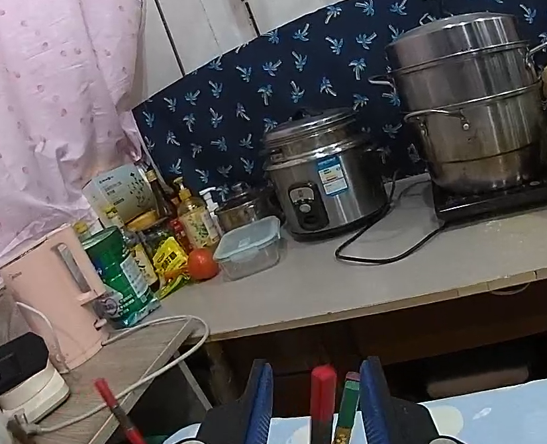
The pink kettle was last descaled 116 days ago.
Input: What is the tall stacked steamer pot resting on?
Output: The stacked steamer pot is resting on a flat black cooktop.
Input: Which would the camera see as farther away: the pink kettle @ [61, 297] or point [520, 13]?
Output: point [520, 13]
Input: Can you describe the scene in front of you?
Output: You are looking at a kitchen counter with metal cookware, bottles, food packages and a round red item on it. A dark blue patterned covering hangs behind the counter, and a pink curtain is on the left. Your gripper's dark blue fingers are at the bottom, with a red and a green object between them.
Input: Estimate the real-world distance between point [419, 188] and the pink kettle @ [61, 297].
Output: about 852 millimeters
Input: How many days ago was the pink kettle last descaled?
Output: 116 days ago
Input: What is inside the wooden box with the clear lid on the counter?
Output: The lidded box on the counter isn't wooden; it's a clear, see-through container, and it looks empty.
